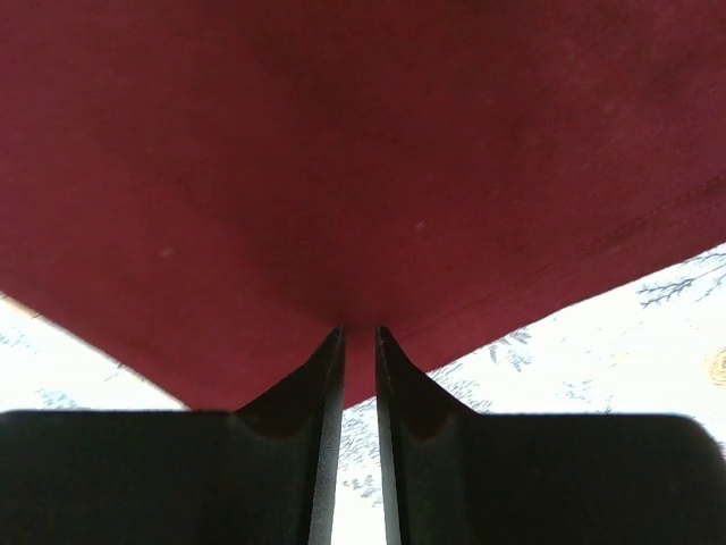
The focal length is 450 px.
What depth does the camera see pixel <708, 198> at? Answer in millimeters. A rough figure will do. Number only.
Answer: 121
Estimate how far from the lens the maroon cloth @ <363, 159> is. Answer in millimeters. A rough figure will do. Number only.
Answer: 114
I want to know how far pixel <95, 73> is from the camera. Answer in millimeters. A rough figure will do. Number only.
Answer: 100
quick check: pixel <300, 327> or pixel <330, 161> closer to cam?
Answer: pixel <330, 161>
